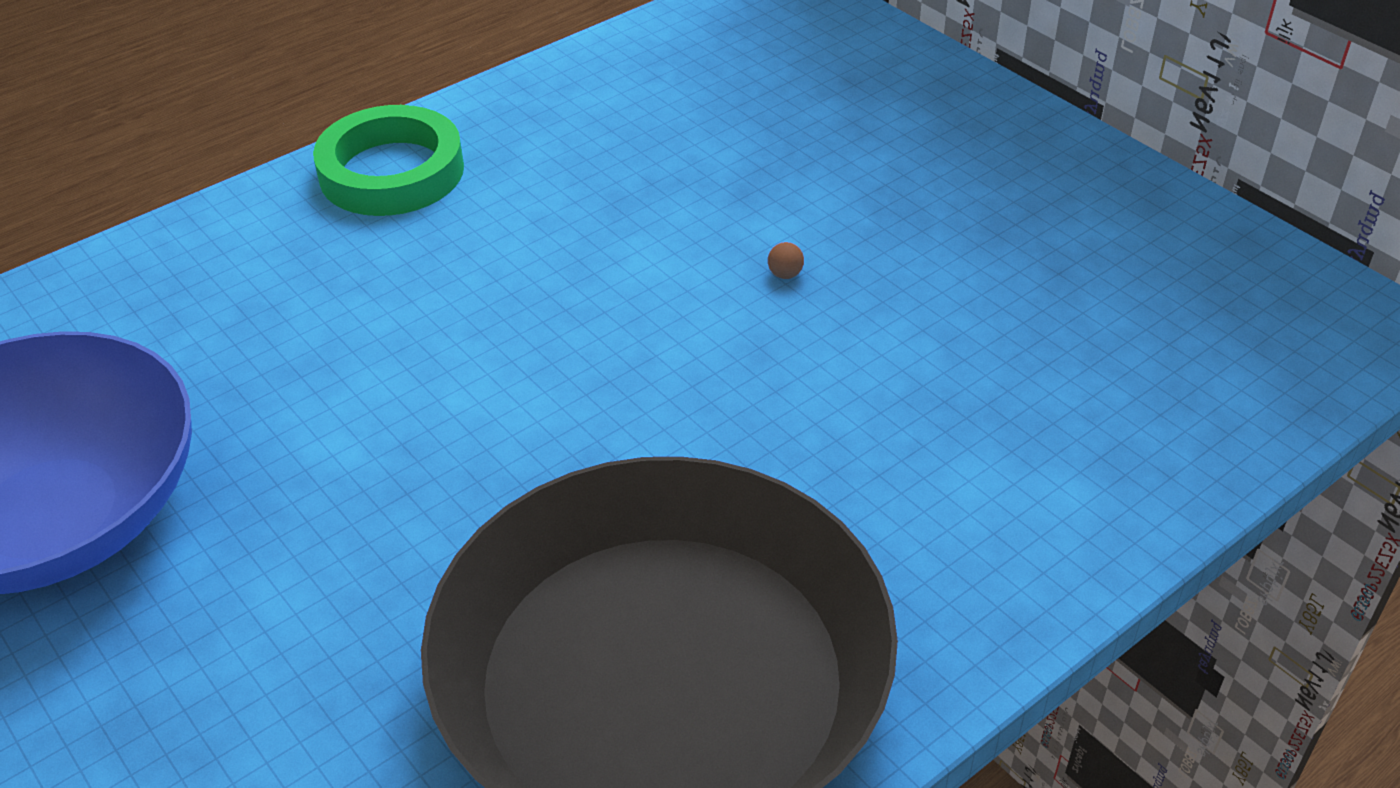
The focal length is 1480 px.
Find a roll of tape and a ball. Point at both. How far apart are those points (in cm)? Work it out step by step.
Roll of tape: at (393, 187), depth ~ 105.6 cm
Ball: at (785, 260), depth ~ 99.6 cm
Offset in the image plane ~ 28.2 cm
Depth offset = 105.6 - 99.6 = 6.0 cm
Distance = sqrt(offset in the image plane**2 + depth offset**2) = sqrt(28.2**2 + 6.0**2) = 28.8 cm
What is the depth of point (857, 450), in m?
0.897
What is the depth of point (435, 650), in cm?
74.8
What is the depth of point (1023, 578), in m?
0.825
